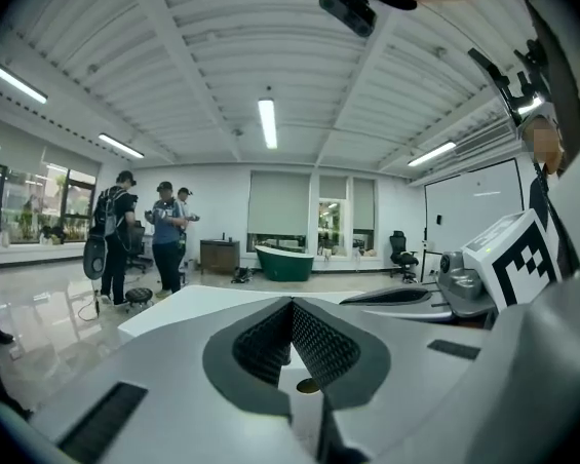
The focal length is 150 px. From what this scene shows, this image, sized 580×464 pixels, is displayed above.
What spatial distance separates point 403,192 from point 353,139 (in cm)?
256.9

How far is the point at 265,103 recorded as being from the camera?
1487 millimetres

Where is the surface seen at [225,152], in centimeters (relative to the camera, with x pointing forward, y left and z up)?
(337.6, 159.9, 195.0)

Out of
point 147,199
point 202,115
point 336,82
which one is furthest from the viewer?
point 147,199

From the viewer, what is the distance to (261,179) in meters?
3.841

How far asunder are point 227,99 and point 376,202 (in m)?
4.146

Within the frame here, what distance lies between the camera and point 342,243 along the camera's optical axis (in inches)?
156.15

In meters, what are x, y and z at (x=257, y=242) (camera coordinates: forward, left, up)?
(3.870, 0.828, -0.276)

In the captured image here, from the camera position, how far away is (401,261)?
3213 millimetres

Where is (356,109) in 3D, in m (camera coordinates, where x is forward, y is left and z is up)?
(1.837, -1.015, 1.838)

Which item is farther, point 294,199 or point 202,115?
point 294,199

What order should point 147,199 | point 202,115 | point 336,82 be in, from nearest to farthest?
1. point 336,82
2. point 202,115
3. point 147,199

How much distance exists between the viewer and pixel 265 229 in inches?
152.17

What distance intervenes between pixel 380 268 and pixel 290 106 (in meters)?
4.241

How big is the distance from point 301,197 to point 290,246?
1.299 metres

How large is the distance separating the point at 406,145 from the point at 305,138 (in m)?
2.016

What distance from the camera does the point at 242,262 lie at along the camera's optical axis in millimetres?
3717

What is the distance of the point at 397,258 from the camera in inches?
130.83

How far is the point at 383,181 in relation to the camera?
3902mm

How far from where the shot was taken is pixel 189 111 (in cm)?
183.5

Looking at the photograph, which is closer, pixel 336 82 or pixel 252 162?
pixel 336 82

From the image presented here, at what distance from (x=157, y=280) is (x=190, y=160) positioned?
3013 millimetres
